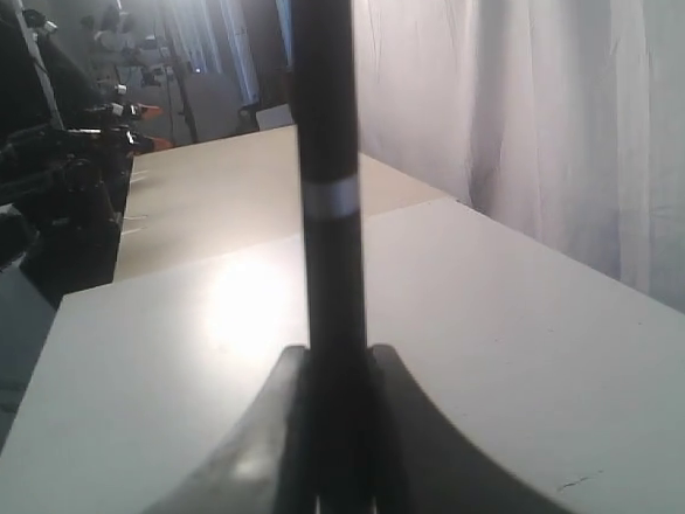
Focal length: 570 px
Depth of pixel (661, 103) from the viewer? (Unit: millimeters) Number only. 784
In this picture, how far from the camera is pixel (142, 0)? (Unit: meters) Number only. 3.866
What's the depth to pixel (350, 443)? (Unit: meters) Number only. 0.101
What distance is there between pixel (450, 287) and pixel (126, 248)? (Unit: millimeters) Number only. 836
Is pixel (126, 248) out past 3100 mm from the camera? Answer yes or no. No
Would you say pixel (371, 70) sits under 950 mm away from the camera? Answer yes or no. No
